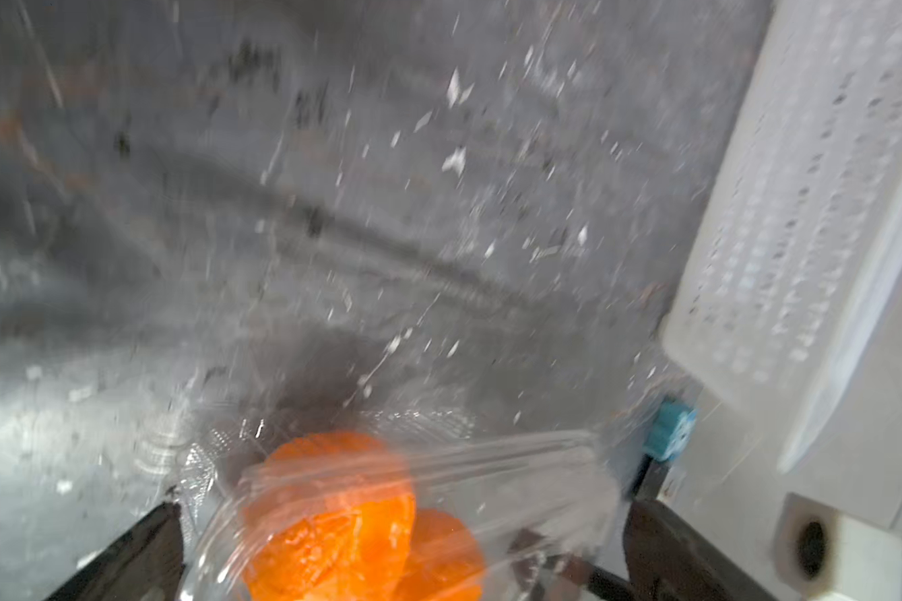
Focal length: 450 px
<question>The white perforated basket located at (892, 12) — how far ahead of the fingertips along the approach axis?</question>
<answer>Approximately 23.1 cm</answer>
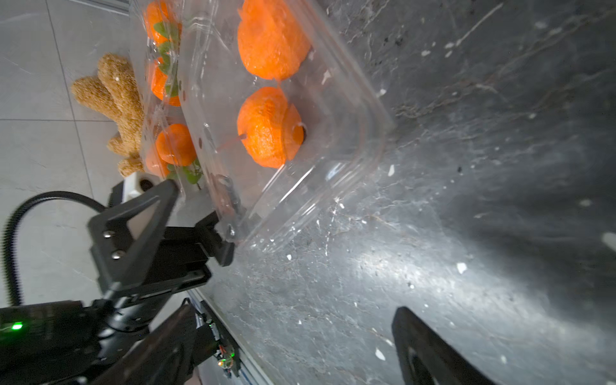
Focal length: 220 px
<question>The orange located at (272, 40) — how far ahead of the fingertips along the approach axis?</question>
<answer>Approximately 12.0 cm</answer>
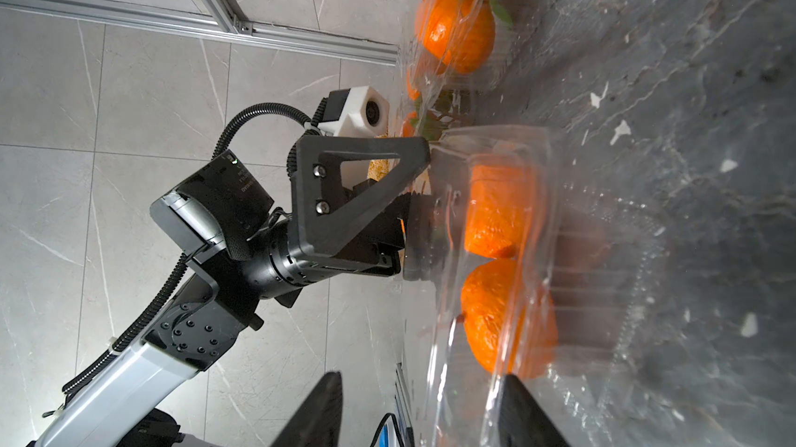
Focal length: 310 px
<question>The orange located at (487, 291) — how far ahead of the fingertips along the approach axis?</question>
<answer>Approximately 6.5 cm</answer>
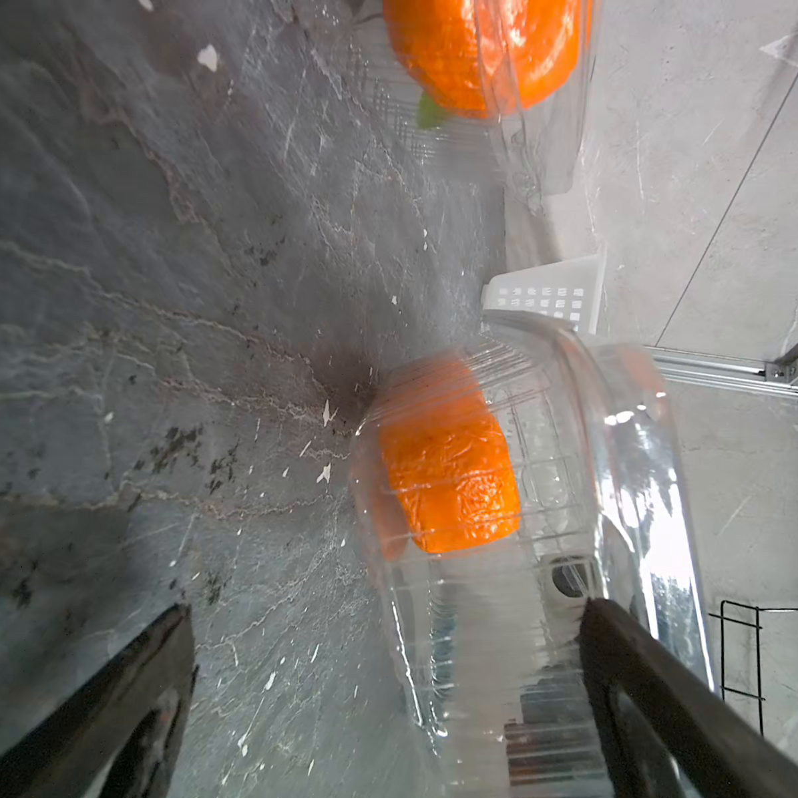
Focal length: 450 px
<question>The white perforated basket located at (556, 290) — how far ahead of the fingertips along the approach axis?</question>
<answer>Approximately 33.3 cm</answer>
